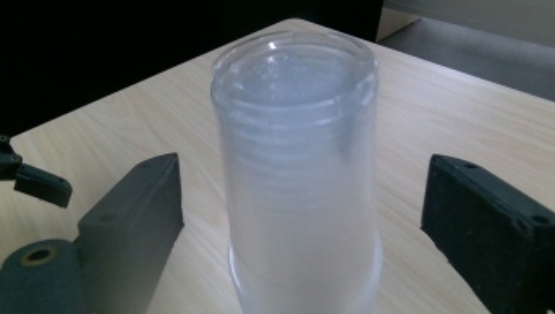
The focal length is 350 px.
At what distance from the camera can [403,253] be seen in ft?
0.869

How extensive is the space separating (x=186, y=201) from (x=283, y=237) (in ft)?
0.718

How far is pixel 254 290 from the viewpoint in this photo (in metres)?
0.145

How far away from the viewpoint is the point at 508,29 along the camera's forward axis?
4.684ft

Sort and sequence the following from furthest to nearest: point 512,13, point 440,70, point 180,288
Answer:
point 512,13 > point 440,70 > point 180,288

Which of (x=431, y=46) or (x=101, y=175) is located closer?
(x=101, y=175)

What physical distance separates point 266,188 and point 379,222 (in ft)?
0.656

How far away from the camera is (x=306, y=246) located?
0.124 meters

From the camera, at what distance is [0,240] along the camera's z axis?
31.0cm

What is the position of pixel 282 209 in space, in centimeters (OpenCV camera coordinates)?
(0.2, 1.7, 11.5)

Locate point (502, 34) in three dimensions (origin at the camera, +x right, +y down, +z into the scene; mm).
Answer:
(928, -505, 1452)

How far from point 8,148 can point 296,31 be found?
449 mm

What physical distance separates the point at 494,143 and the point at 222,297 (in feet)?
0.962

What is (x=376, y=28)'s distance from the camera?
4.636 feet

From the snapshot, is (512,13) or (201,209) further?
(512,13)

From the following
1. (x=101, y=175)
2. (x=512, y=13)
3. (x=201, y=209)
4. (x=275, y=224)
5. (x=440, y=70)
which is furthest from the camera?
(x=512, y=13)

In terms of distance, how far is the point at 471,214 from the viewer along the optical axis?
0.272 ft

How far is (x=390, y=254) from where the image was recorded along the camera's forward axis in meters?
0.265

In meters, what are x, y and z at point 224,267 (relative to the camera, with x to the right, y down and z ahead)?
(-0.041, 0.084, 0.268)

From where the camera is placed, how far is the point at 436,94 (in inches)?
16.42

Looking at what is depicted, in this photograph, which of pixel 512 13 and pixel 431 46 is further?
pixel 431 46

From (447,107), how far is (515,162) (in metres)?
0.098

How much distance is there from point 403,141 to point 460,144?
2.10 inches
